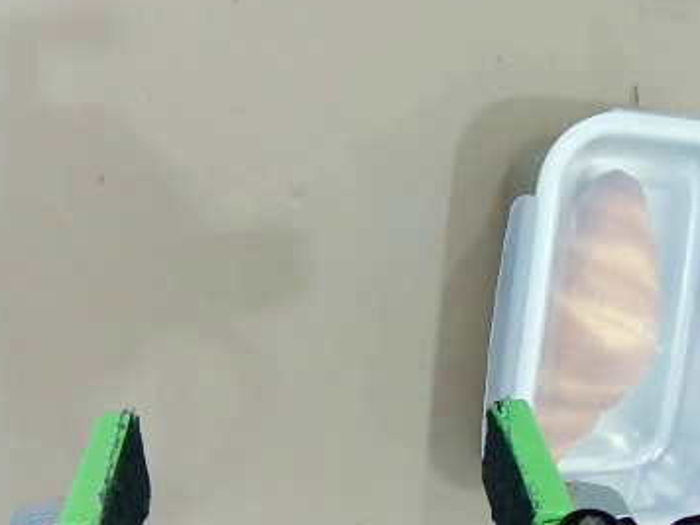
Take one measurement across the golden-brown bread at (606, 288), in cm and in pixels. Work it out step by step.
True size ≈ 11.7 cm
Edges: (588, 431), (622, 171)
Apparent size = √((622 − 588)² + (431 − 171)²) = 262 px
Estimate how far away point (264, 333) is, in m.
0.308
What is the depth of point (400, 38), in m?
0.297
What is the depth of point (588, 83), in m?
0.313
